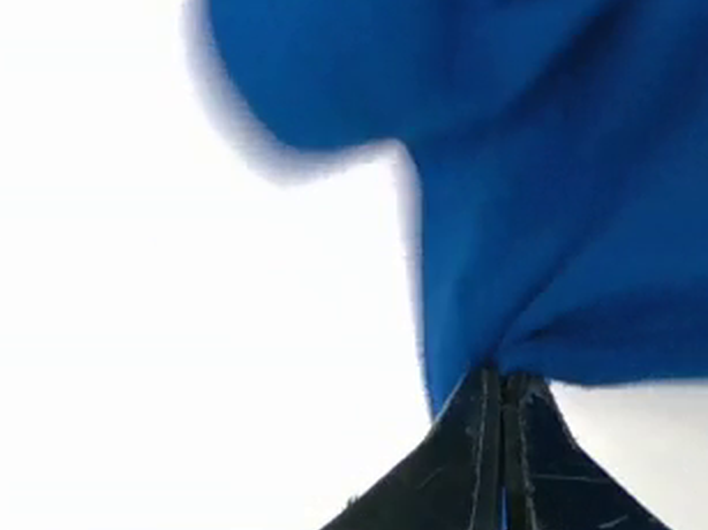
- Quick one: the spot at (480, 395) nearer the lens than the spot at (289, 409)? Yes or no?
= Yes.
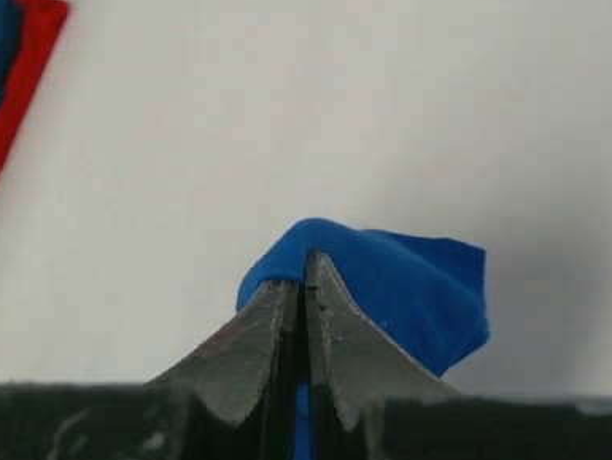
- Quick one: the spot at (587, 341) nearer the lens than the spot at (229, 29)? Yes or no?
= Yes.
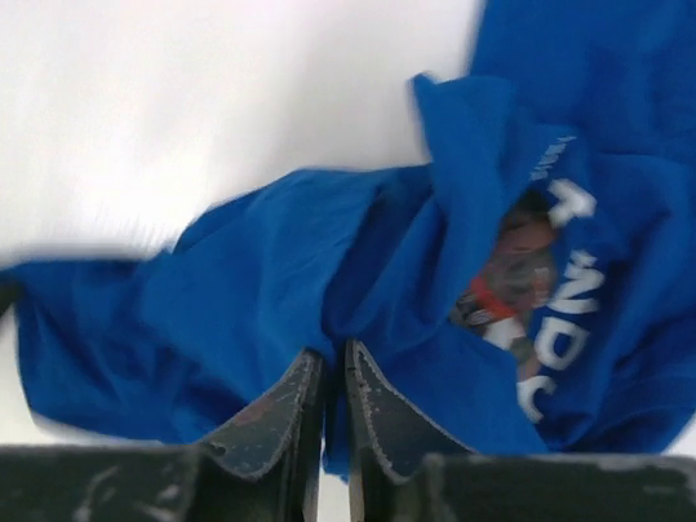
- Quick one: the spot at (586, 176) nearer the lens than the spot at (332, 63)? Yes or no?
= Yes.
